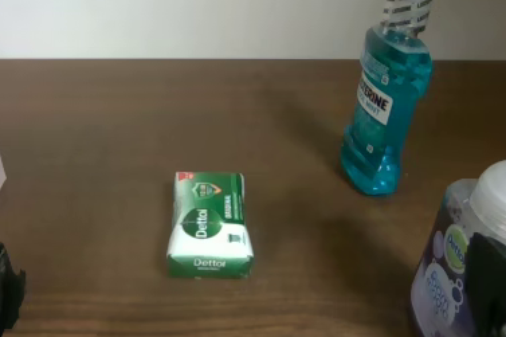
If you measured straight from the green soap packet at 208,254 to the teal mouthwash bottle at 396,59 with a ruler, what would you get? about 19.8 centimeters
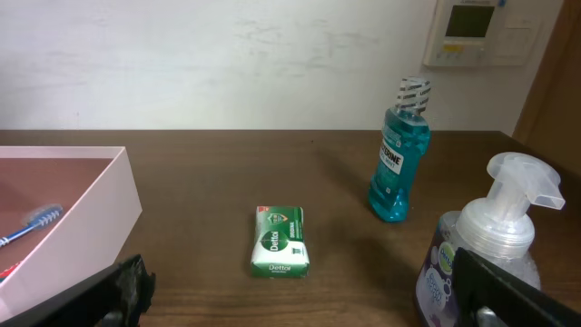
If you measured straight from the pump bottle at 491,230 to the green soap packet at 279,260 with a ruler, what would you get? about 17.8 centimeters
